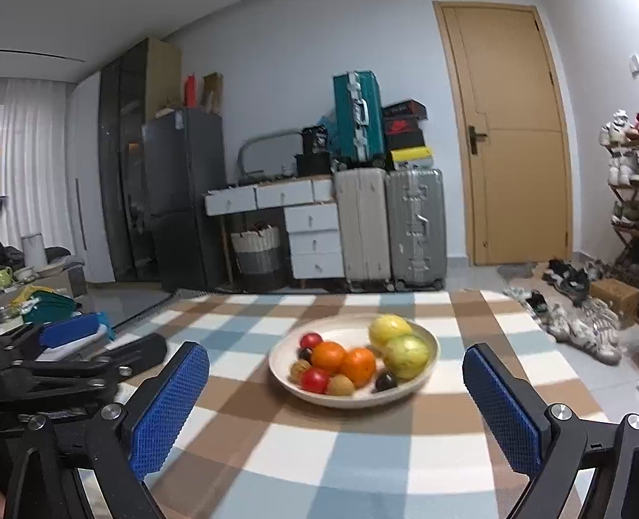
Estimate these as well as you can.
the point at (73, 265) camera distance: 144.5 cm
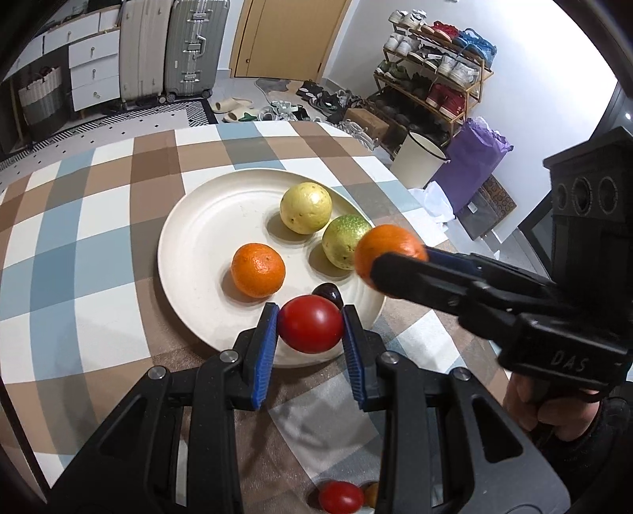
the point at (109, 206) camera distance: 19.1 cm
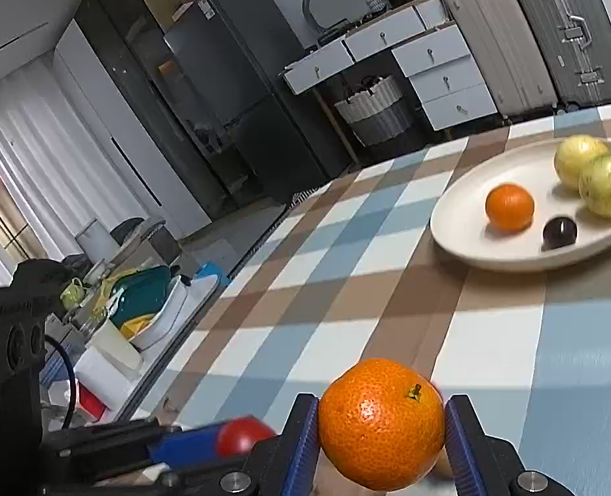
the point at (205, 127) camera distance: 266.5 cm
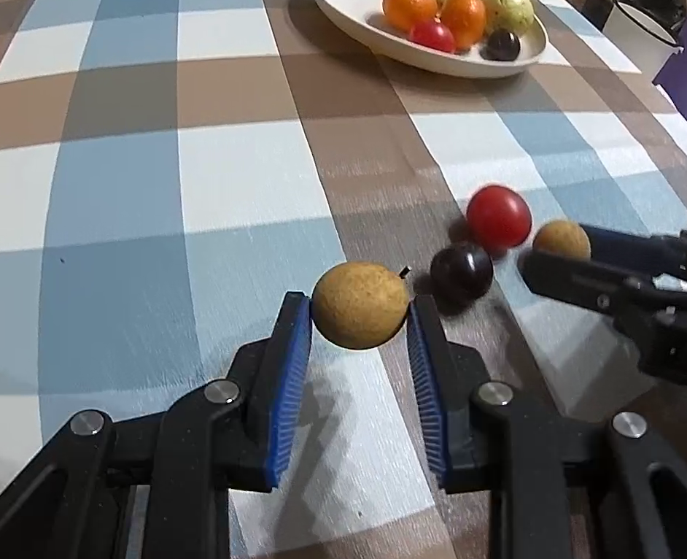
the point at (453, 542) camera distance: 13.9 cm
